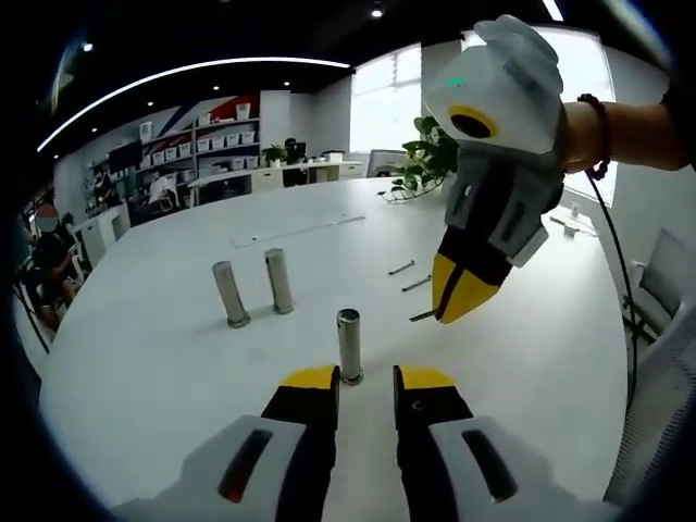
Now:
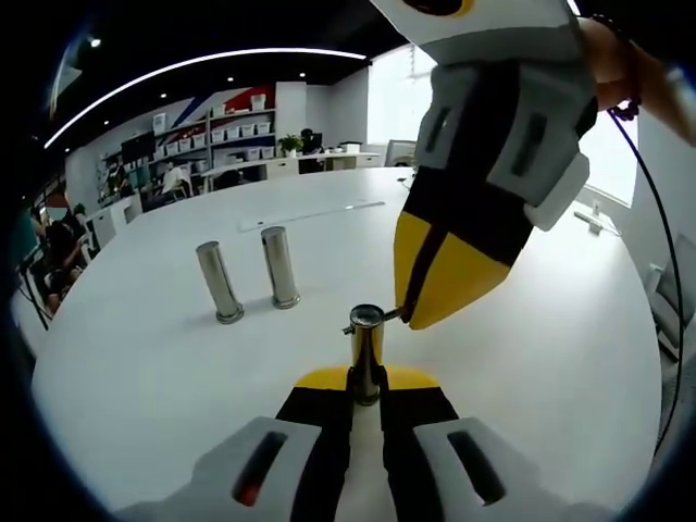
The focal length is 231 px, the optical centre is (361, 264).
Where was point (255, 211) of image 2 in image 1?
[247, 226]
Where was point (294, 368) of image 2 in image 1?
[296, 360]
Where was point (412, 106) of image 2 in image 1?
[394, 115]
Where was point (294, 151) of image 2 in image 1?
[278, 161]
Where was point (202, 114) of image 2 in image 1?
[188, 123]
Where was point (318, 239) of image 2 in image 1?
[307, 254]
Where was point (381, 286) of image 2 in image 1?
[363, 294]
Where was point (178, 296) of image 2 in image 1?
[188, 307]
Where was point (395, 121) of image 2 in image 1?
[377, 130]
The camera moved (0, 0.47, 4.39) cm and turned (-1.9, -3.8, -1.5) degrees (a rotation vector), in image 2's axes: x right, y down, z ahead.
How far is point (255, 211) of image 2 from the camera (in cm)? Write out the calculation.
In image 1: (247, 226)
Lens distortion: too large to triangulate
Depth by eye ≈ 44.1 cm
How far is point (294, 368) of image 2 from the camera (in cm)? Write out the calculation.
In image 1: (296, 360)
Lens distortion: too large to triangulate
Depth by eye ≈ 13.2 cm
